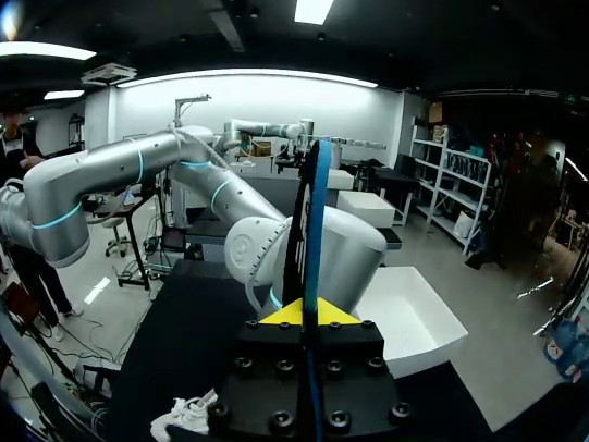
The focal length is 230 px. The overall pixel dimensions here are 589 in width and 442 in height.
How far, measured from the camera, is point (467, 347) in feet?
4.10

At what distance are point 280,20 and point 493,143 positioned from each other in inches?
152.48

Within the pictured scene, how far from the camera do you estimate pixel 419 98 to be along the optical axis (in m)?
4.02

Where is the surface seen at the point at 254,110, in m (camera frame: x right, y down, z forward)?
(-0.843, -2.214, 4.185)

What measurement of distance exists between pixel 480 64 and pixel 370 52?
7.997 ft

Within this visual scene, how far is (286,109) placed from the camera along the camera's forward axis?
165.90 inches

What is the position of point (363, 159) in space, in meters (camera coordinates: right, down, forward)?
(1.420, -1.285, 4.498)

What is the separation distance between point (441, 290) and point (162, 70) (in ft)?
20.29

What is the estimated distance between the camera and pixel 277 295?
0.24 meters

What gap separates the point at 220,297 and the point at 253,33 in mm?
4719

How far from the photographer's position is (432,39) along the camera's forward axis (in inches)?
93.69

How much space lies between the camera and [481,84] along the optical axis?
2216 millimetres

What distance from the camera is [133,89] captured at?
145.90 inches

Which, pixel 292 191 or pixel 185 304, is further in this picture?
pixel 292 191

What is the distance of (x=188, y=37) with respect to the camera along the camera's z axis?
313.4 centimetres

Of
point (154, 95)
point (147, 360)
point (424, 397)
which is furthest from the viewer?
point (154, 95)

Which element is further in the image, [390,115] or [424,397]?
[390,115]
